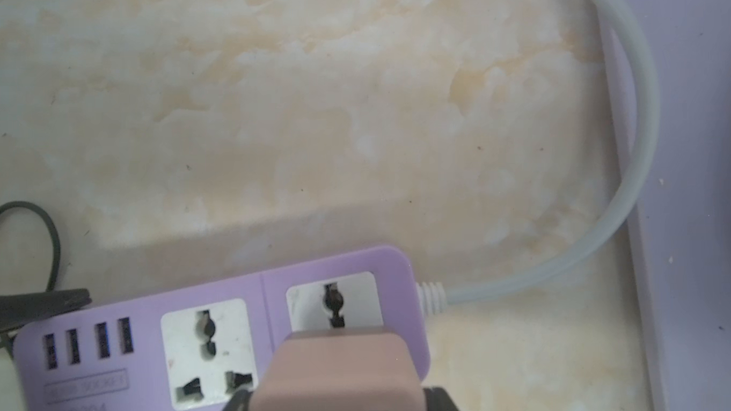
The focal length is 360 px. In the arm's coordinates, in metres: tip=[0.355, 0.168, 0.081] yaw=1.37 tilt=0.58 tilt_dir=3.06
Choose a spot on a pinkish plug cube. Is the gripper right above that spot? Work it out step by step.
Pinkish plug cube: pixel (340, 381)
Going straight down, the gripper lands at: (340, 382)
Error right in the image ≈ 0.002 m
Error up in the image ≈ 0.007 m
Image right, in the arm's axes = (cos(yaw), sin(yaw)) = (cos(1.37), sin(1.37)) = (0.199, 0.980)
Image up, in the arm's axes = (-sin(yaw), cos(yaw)) = (-0.980, 0.199)
Move = error right × image right + error up × image up = 0.002 × (0.199, 0.980) + 0.007 × (-0.980, 0.199) = (-0.006, 0.003) m
Goal = tip + move = (0.355, 0.168) + (-0.006, 0.003) = (0.349, 0.171) m
Length of the move = √((-0.006)² + 0.003²) = 0.007 m
Lined up (within 0.02 m)? 0.007 < 0.02, so yes
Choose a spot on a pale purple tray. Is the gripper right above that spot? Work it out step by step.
Pale purple tray: pixel (721, 69)
Going straight down, the gripper lands at: (340, 382)
Error right in the image ≈ 0.160 m
Error up in the image ≈ 0.101 m
Image right, in the arm's axes = (cos(yaw), sin(yaw)) = (cos(1.37), sin(1.37)) = (0.199, 0.980)
Image up, in the arm's axes = (-sin(yaw), cos(yaw)) = (-0.980, 0.199)
Move = error right × image right + error up × image up = 0.160 × (0.199, 0.980) + 0.101 × (-0.980, 0.199) = (-0.067, 0.177) m
Goal = tip + move = (0.355, 0.168) + (-0.067, 0.177) = (0.288, 0.345) m
Length of the move = √((-0.067)² + 0.177²) = 0.189 m
Lined up (within 0.02 m)? 0.189 ≥ 0.02, so no
